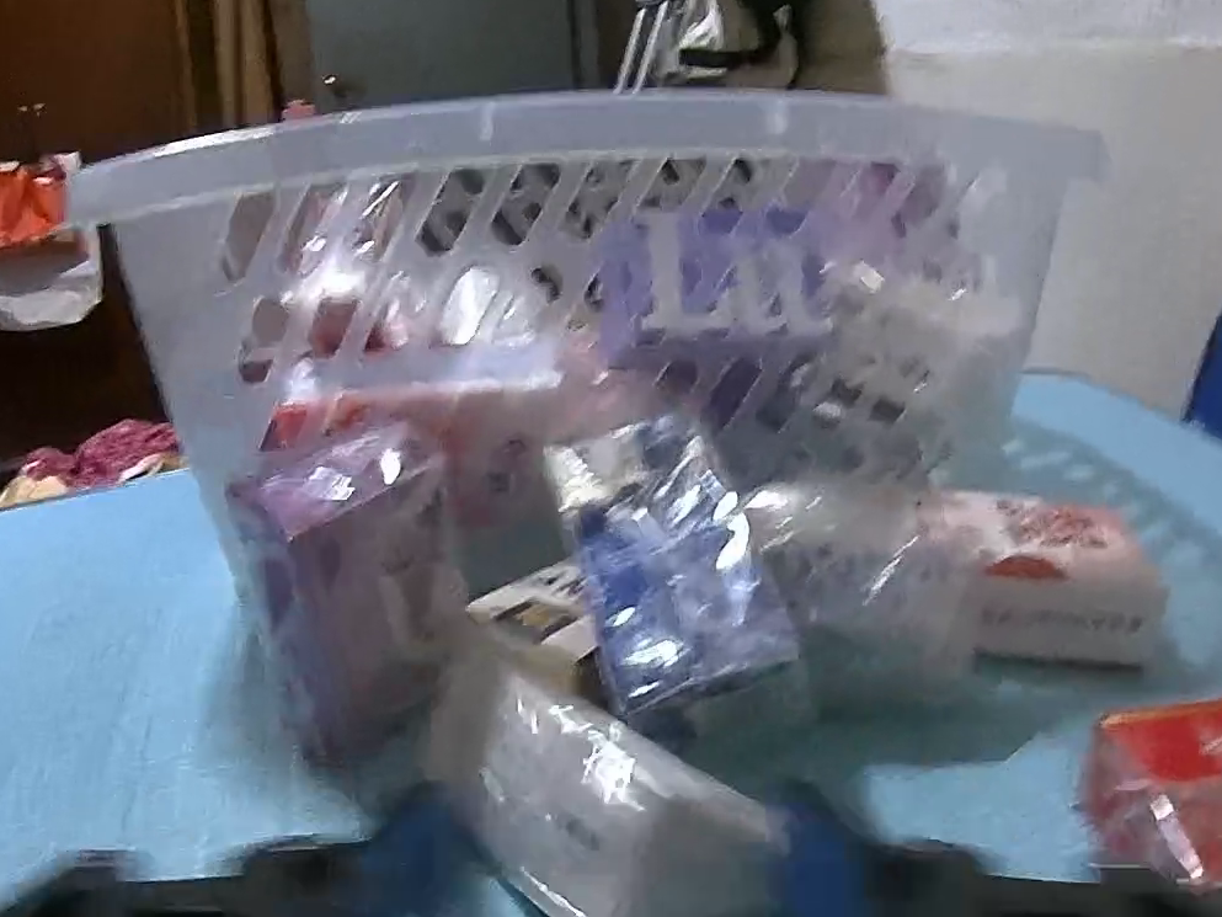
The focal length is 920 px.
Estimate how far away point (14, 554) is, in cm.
28.9
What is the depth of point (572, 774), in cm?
13.3
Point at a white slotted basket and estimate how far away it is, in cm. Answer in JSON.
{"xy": [501, 193], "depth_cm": 18.8}
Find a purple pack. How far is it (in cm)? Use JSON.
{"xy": [358, 588], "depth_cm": 17.6}
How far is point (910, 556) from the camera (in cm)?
18.9
